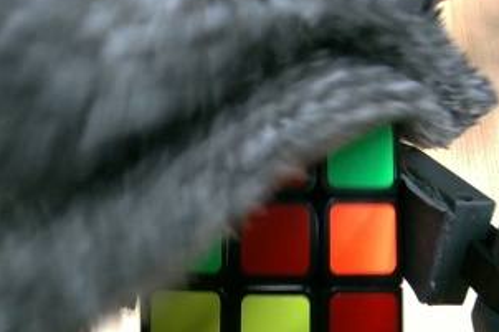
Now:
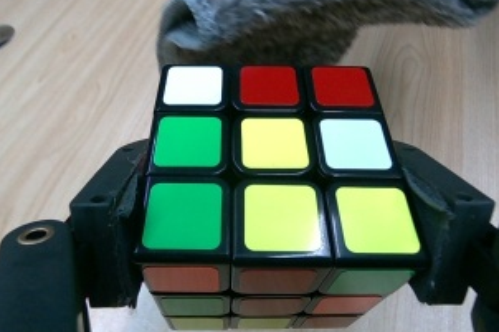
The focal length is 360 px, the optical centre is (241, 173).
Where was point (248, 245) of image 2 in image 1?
moved
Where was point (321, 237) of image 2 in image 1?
moved
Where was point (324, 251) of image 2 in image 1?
moved
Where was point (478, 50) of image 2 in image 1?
hidden
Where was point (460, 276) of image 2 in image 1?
on the gripper
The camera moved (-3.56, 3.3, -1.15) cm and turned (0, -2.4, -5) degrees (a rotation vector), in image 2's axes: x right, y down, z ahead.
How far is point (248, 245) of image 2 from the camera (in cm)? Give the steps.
Match in image 1: it moved, so can't triangulate
Depth by eye ≈ 6.9 cm
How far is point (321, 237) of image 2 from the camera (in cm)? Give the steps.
Match in image 1: it moved, so can't triangulate
Depth by eye ≈ 6.9 cm
